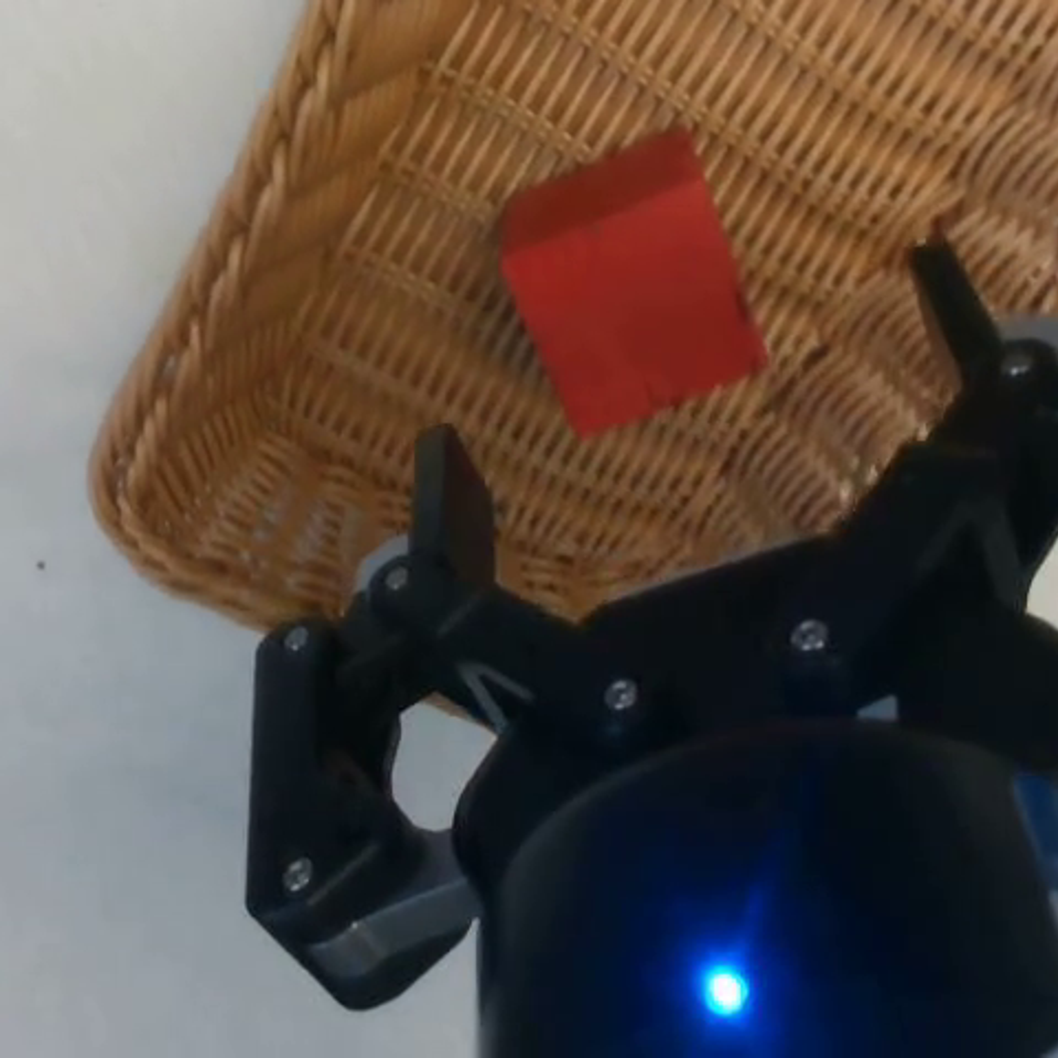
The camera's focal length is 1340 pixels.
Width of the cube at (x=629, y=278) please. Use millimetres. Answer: around 49 mm
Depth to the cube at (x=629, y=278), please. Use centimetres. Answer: around 30.2 cm
